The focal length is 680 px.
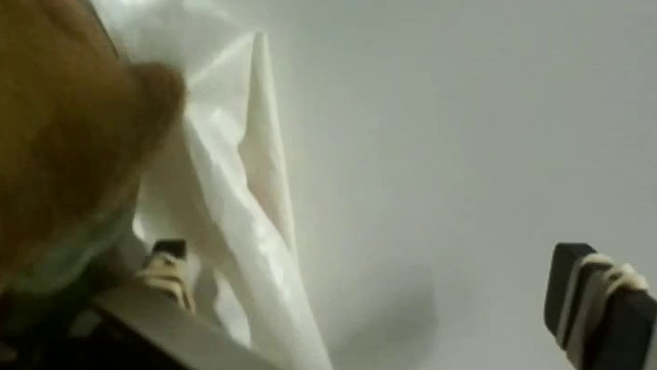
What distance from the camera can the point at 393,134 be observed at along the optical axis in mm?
190

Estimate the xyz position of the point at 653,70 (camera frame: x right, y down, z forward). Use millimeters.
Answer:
(80, -29, 179)

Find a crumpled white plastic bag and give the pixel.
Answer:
(226, 139)

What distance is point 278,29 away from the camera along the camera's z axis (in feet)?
0.619

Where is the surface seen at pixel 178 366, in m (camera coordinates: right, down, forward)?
(-0.022, 0.026, 0.096)

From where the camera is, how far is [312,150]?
0.637 ft

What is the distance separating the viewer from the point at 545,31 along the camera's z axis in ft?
0.590

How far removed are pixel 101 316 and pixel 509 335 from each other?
0.405ft

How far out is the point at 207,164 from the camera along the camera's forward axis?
164 mm

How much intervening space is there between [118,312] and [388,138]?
10.0 cm

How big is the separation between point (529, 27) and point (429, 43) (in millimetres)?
25

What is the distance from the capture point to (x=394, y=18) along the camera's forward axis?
0.184 metres

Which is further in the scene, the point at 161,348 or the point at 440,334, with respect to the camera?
the point at 440,334

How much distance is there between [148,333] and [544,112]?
122mm

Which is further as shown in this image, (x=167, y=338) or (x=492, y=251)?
(x=492, y=251)

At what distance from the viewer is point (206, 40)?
0.178m

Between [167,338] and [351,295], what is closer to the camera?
[167,338]

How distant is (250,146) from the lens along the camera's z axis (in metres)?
0.186
